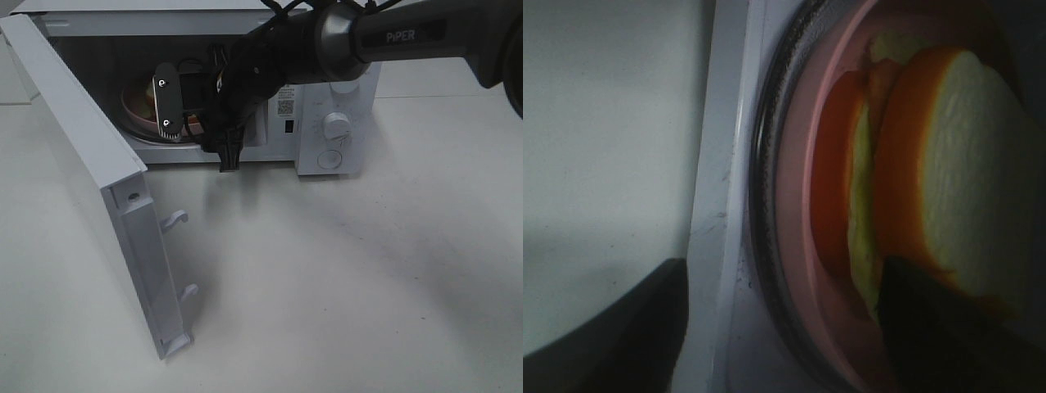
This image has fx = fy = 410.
**Point column 705, row 53 — depth (centimeters)? Return JSON.**
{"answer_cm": 20.7}

**Could you tell me how far apart the pink plate located at column 797, row 206 and point column 550, row 82 really are (centimeters)? Return JSON.**
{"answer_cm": 10.9}

**Point column 791, row 264 and point column 1036, row 168: which one is nearer to the camera? Return JSON.**
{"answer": "point column 791, row 264"}

**Depth-wise, which is further back, the pink plate located at column 797, row 206 or point column 663, row 257? Return JSON.**
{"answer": "point column 663, row 257"}

